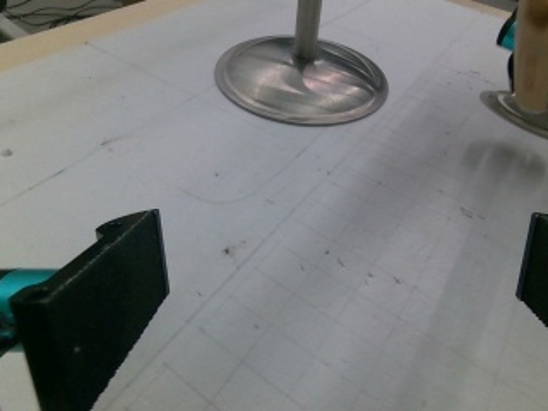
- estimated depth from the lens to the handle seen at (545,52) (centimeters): 16.6
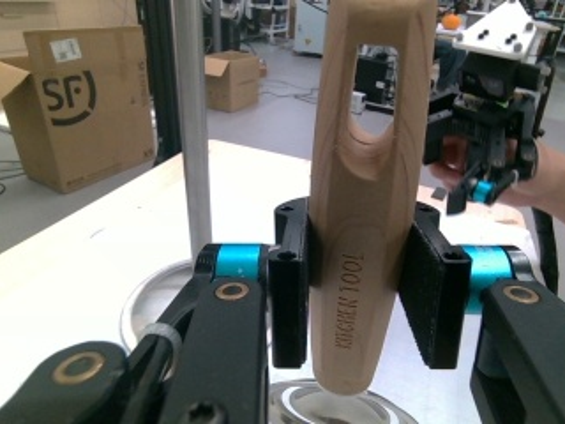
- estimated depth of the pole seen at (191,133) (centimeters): 27.1
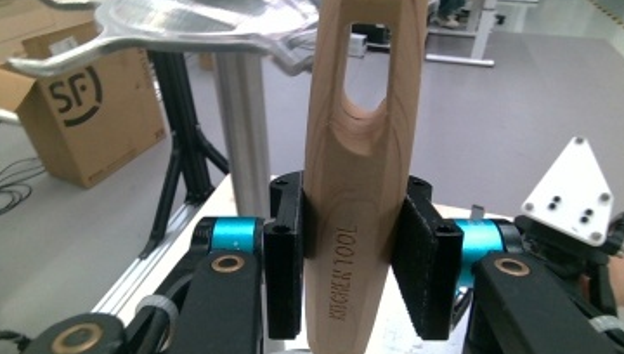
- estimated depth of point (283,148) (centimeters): 191.6
